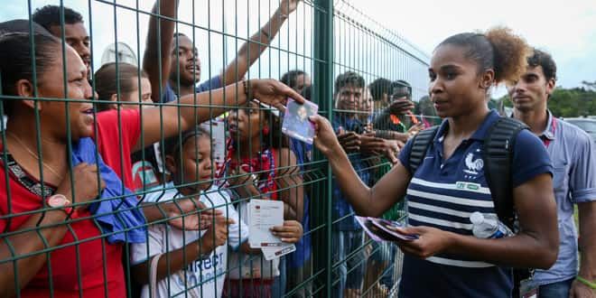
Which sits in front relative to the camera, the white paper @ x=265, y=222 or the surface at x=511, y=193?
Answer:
surface at x=511, y=193
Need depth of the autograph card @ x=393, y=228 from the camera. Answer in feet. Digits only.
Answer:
5.1
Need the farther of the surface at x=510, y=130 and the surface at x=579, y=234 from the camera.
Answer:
surface at x=579, y=234
